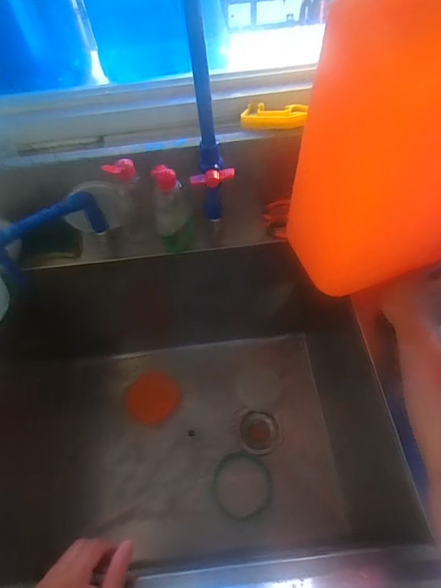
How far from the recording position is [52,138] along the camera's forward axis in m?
0.675

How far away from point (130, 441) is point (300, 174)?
0.684 metres

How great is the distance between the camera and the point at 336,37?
1.189 ft

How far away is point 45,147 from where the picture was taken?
0.677m

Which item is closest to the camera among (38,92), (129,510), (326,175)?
(326,175)

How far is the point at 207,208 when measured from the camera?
0.637 m

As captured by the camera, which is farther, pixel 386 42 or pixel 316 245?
pixel 316 245

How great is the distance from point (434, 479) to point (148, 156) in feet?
2.061

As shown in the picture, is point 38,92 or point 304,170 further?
point 38,92

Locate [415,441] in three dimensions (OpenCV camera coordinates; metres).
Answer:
(0.276, 0.209, 0.539)

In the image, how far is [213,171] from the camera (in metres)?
0.562

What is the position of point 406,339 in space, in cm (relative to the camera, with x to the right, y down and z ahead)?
(27.3, 6.8, 56.1)

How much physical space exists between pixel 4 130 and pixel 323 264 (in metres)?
0.559

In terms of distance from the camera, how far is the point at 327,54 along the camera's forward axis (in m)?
0.380

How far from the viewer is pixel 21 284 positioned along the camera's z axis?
682 millimetres

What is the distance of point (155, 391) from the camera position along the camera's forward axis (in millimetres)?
907

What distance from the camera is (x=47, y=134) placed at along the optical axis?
2.189 feet

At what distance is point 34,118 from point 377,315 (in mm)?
647

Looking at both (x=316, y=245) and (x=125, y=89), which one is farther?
(x=125, y=89)

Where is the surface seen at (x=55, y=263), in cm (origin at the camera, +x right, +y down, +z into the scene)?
(-29.2, -5.4, 67.6)

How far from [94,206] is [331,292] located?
0.409 m

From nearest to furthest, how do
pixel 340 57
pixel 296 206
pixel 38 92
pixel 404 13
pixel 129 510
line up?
pixel 404 13
pixel 340 57
pixel 296 206
pixel 38 92
pixel 129 510

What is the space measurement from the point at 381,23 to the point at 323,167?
182 mm
